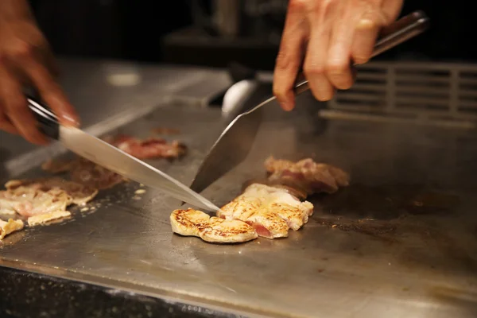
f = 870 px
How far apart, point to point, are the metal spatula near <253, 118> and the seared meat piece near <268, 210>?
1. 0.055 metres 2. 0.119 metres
2. 0.119 metres

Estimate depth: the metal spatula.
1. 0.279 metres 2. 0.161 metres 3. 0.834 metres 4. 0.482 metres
3. 0.834 metres

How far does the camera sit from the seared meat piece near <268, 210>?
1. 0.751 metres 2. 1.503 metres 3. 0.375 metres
1. 0.751 metres

